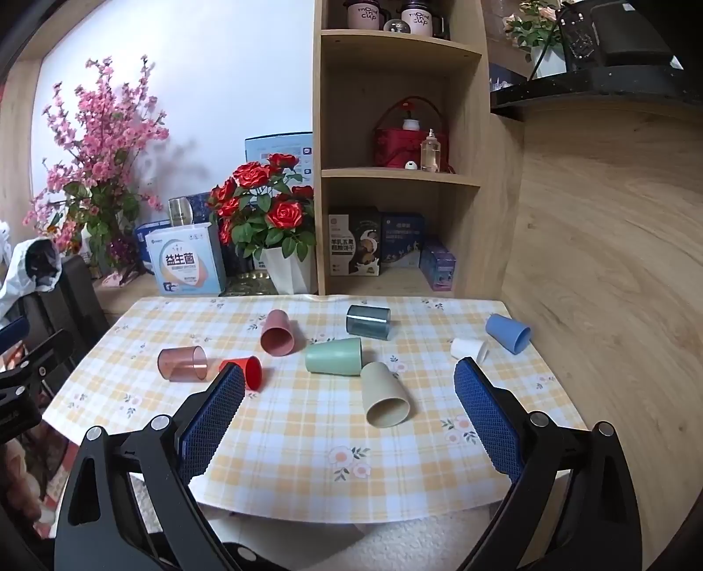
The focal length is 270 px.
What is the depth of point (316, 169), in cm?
59.8
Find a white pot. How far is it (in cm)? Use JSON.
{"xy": [294, 276], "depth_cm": 74.8}
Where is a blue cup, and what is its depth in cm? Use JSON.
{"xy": [509, 332], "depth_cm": 54.2}
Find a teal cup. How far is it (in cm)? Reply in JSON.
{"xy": [333, 357], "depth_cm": 48.8}
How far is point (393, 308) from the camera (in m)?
0.732
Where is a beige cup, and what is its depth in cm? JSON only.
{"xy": [384, 397], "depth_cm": 38.0}
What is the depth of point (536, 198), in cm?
53.9
